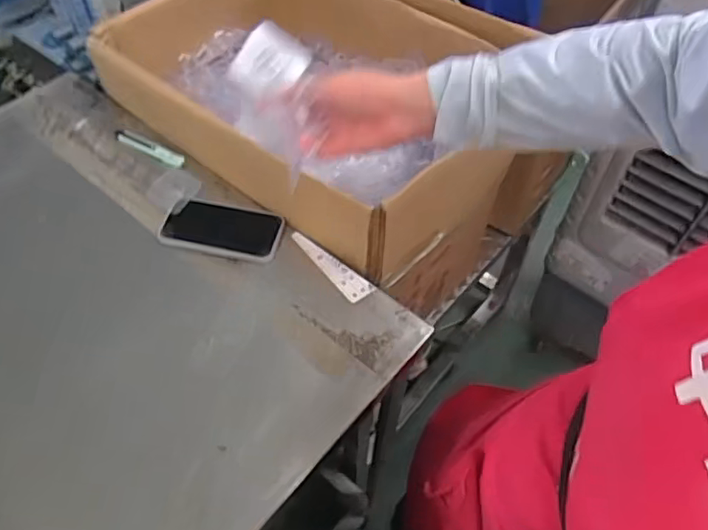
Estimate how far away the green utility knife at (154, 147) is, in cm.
81.4
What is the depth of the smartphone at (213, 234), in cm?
73.0
